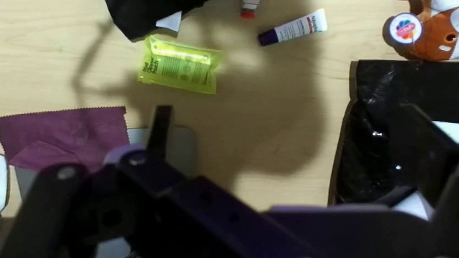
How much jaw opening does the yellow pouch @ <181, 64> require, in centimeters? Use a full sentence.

Side to side, the width of the yellow pouch @ <181, 64> is about 5.6 cm.

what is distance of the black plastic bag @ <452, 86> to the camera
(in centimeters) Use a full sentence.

From where the picture was taken, the black plastic bag @ <452, 86> is about 50.9 cm away.

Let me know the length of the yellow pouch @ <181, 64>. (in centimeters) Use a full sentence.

In real life, the yellow pouch @ <181, 64> is about 8.8 cm long.

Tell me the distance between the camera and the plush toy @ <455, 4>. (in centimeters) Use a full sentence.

The distance from the camera to the plush toy @ <455, 4> is 44.2 cm.

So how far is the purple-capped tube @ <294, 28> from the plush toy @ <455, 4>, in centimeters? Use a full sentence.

The segment joining the purple-capped tube @ <294, 28> and the plush toy @ <455, 4> has a length of 17.6 cm.

